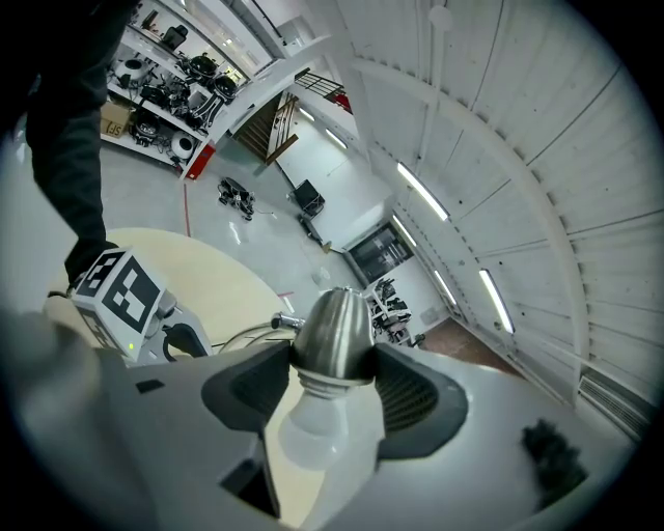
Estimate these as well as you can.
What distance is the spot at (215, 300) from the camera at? It's roughly 45 cm from the lens.
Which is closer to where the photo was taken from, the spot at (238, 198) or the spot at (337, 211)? The nearer one is the spot at (238, 198).
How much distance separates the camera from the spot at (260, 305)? Approximately 62 cm.
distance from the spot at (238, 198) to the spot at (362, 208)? Around 341 cm.
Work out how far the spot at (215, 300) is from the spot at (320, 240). 440 cm
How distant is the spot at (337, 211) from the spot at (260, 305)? Roughly 450 cm in a straight line.
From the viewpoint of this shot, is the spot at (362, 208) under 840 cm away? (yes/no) Yes.
